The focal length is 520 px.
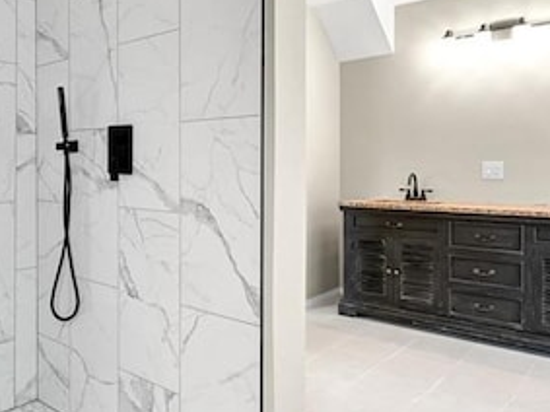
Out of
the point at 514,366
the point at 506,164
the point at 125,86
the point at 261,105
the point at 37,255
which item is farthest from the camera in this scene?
the point at 506,164

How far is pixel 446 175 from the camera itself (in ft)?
15.7

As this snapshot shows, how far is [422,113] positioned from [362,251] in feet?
4.27

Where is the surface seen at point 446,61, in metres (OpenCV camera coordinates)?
(1.33, -1.21, 4.70)

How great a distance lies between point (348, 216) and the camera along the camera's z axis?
4536mm

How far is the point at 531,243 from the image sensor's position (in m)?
3.95

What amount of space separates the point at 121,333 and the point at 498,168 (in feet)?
11.5

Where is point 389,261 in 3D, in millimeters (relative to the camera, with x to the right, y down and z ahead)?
(810, 411, 4408)

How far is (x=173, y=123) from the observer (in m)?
1.78

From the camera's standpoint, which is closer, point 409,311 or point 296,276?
point 296,276

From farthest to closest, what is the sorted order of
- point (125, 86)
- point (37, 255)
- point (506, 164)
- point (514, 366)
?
point (506, 164) → point (514, 366) → point (37, 255) → point (125, 86)

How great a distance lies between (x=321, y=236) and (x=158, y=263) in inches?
128

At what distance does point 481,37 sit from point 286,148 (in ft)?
11.5

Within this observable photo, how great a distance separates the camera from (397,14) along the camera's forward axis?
15.9 feet

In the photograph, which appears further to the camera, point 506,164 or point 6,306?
point 506,164

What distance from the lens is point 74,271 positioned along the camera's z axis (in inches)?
84.4

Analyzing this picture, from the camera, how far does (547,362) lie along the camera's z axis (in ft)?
12.6

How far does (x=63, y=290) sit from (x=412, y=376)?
2.13m

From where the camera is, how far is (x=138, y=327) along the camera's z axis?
1.94 metres

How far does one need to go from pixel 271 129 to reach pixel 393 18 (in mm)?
3702

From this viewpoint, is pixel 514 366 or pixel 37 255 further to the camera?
pixel 514 366

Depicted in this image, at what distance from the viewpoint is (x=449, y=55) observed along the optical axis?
184 inches

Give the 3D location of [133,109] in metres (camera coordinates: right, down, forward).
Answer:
(-0.54, -0.36, 1.89)
